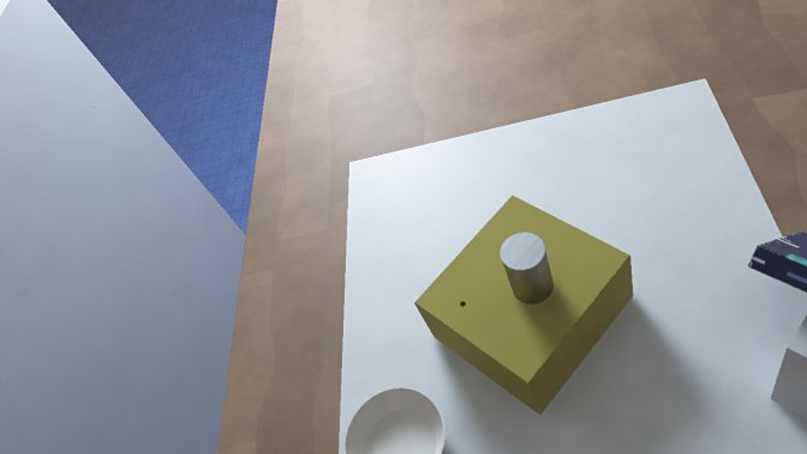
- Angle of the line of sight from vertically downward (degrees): 41°
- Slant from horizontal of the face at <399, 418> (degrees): 0°
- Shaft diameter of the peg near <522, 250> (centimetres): 2.7 cm
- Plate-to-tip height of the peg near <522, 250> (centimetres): 4.0 cm
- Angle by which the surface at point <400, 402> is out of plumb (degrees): 38°
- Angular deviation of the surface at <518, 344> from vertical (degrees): 90°
